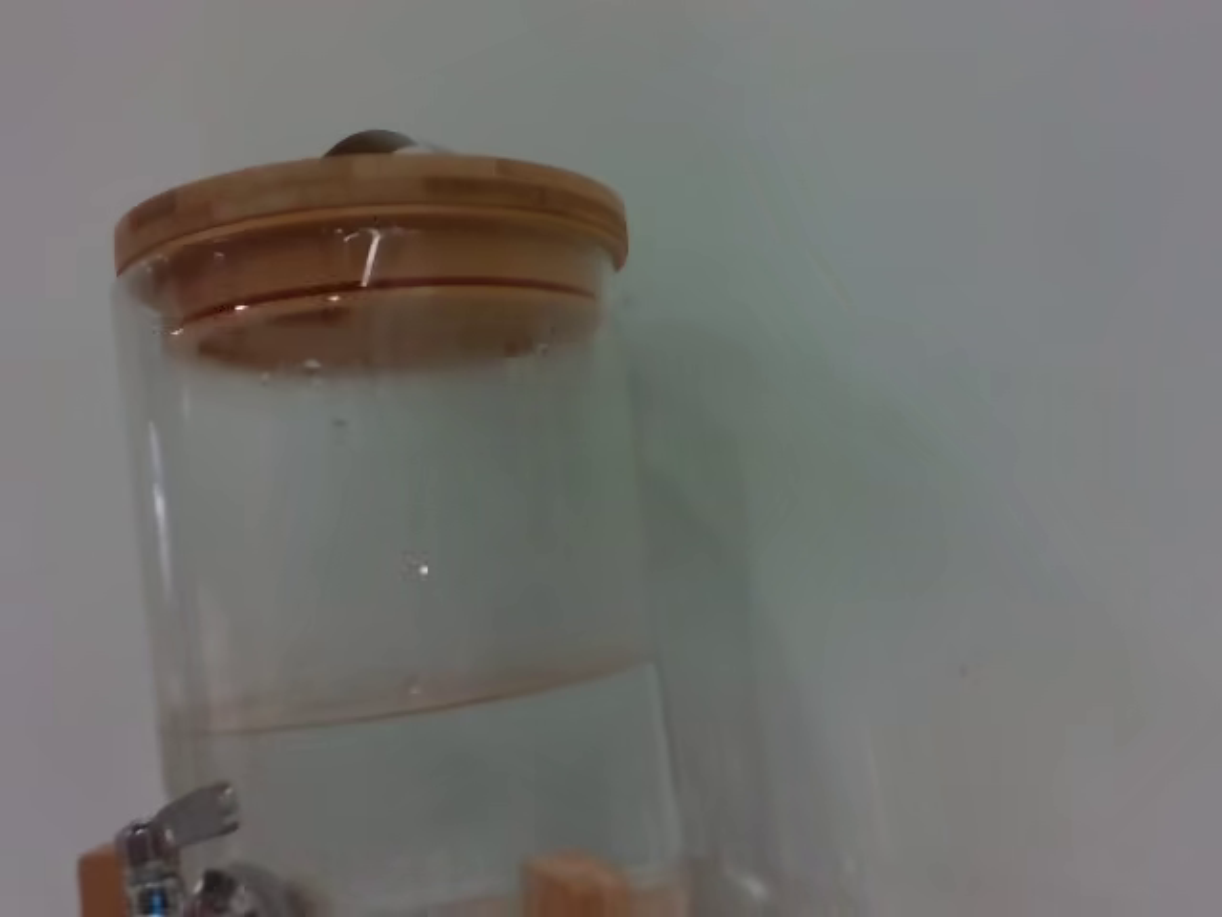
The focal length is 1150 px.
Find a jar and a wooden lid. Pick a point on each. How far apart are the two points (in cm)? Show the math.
Jar: at (375, 383), depth: about 30.2 cm
Wooden lid: at (367, 186), depth: about 28.8 cm
Gap in the image plane: about 4.8 cm
Depth gap = 30.2 - 28.8 = 1.4 cm
Total distance = sqrt(gap in the image plane^2 + depth gap^2) = sqrt(4.8^2 + 1.4^2) = 5.0 cm
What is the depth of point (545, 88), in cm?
45.4
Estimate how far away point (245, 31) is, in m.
0.523
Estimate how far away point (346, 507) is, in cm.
30.1
